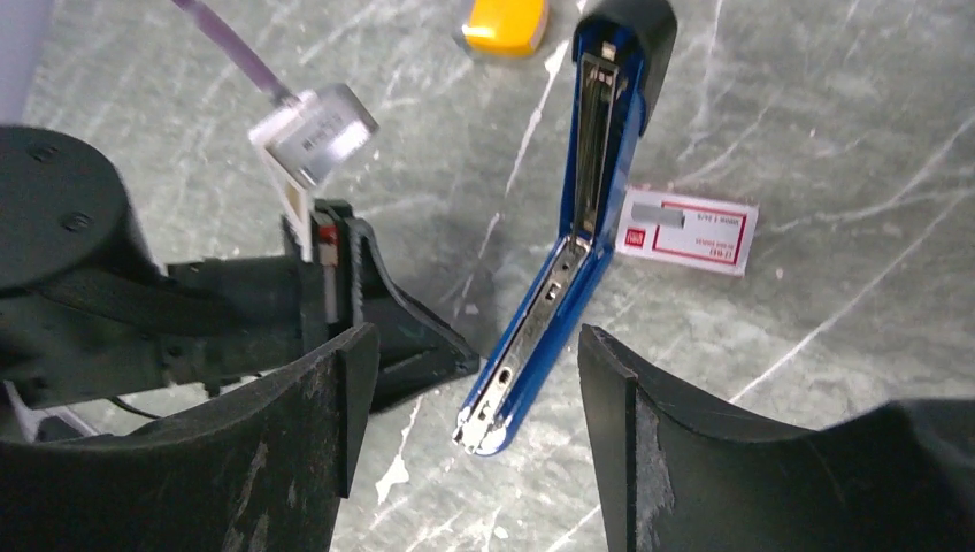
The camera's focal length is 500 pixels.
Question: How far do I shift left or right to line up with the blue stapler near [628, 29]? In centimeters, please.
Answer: 4.5 cm right.

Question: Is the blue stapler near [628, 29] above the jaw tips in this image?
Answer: Yes.

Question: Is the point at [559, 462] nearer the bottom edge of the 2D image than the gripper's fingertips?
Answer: Yes.

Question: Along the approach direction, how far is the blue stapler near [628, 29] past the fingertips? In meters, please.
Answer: ~0.070 m.

